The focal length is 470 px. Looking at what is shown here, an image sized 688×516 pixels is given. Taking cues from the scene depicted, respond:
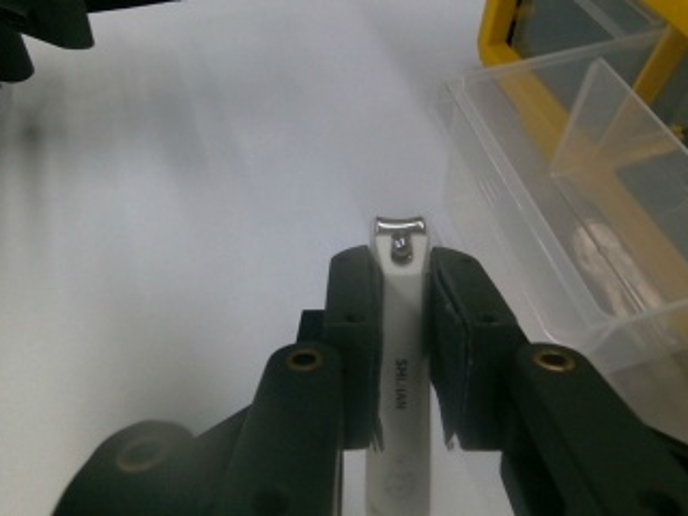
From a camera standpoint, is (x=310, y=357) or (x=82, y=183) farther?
(x=82, y=183)

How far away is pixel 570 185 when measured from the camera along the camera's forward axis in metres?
0.26

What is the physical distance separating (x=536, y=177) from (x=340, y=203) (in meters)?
0.12

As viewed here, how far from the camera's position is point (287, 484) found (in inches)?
1.93

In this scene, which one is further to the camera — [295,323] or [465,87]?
[295,323]

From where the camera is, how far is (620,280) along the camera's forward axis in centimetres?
23.9

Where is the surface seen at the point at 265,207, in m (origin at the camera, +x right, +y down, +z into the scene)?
(-0.047, -0.031, 0.285)

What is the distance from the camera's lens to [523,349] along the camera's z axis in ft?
0.23

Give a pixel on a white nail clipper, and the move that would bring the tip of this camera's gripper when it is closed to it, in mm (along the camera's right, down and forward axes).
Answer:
(398, 323), offset (-2, 4, -24)

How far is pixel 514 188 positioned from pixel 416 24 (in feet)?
0.92

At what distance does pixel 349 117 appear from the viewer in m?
0.33

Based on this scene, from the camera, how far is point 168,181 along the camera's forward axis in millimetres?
298

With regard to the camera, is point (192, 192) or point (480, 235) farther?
point (192, 192)

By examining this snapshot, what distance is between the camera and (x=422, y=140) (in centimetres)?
31.1

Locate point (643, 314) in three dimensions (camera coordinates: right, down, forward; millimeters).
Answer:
(87, 17, 132)

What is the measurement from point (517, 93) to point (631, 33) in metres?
0.07

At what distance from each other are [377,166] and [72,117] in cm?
22.1

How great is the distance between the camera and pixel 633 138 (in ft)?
0.64

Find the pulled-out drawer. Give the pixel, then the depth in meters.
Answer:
(613, 183), 0.220 meters
